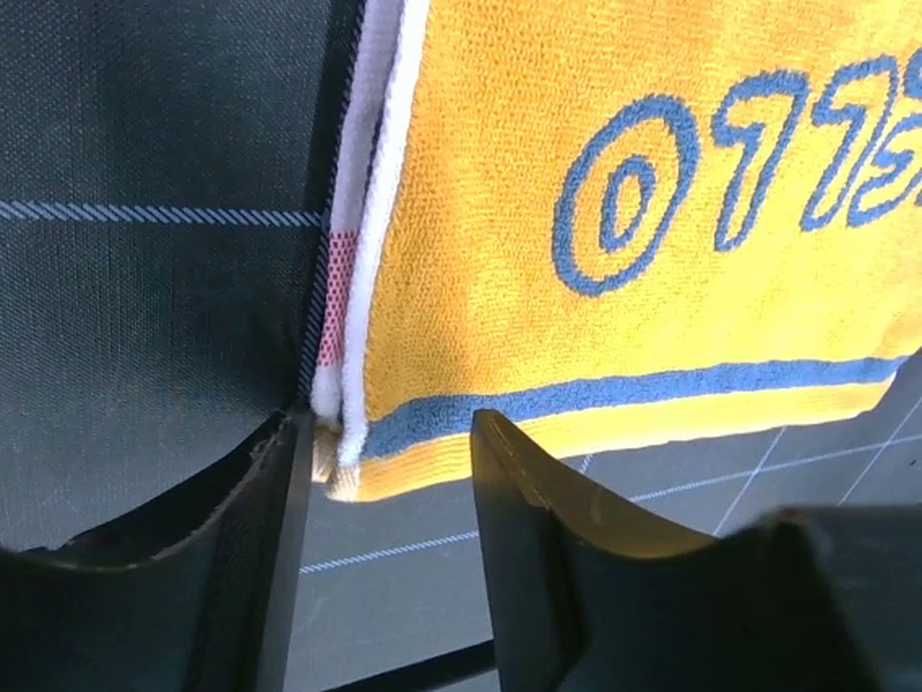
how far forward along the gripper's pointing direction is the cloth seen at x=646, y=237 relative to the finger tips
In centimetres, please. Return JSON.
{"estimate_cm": 3.6}

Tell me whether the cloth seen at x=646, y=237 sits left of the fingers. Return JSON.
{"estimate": false}

